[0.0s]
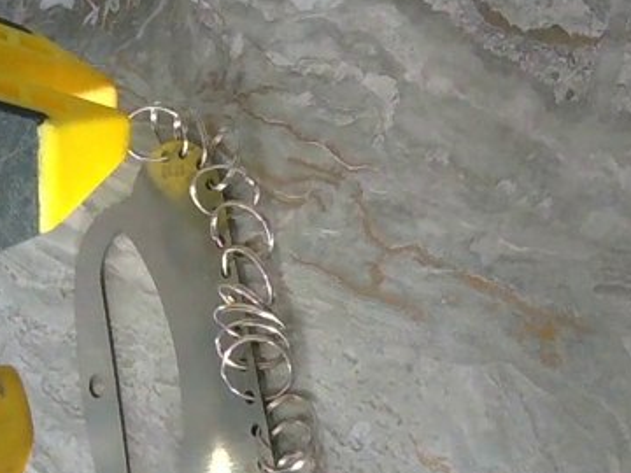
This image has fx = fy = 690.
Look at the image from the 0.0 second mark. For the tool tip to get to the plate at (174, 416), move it 64 millimetres to the left, 114 millimetres down and 100 millimetres forward.
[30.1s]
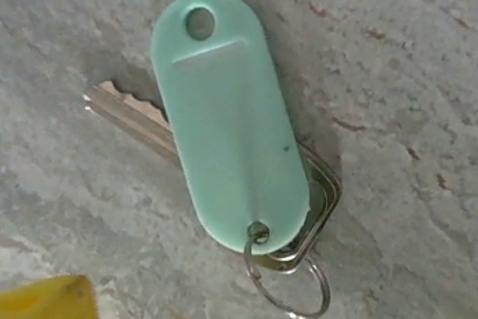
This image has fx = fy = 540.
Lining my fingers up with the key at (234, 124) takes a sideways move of 10 millimetres to the left.
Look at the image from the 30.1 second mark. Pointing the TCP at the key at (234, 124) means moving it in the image up.
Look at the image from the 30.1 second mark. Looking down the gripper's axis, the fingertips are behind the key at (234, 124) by 16 millimetres.
